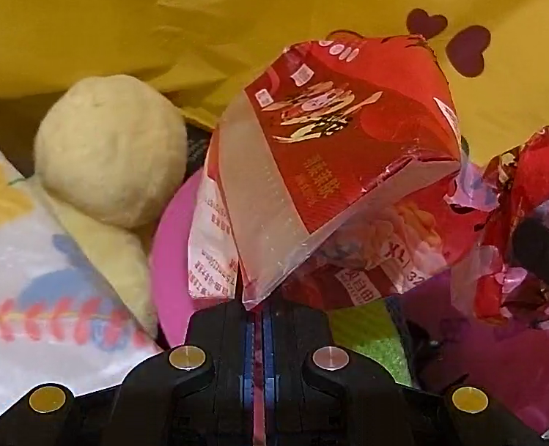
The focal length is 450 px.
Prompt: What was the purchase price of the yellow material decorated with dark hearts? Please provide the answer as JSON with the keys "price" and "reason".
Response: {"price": null, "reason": "The purchase price cannot be determined from the photo."}

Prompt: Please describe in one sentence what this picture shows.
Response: A black gripper is at a crinkled red wrapper with printed markings, surrounded by a cream plush ball, a patterned white cloth and other colourful items.

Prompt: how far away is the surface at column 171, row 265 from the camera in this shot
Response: In camera coordinates, the surface at column 171, row 265 has a depth of 8 inches.

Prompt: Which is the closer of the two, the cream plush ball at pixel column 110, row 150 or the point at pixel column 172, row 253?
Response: Comparing how far the cream plush ball at pixel column 110, row 150 and the point at pixel column 172, row 253 are from the camera, the nearer is the point at pixel column 172, row 253.

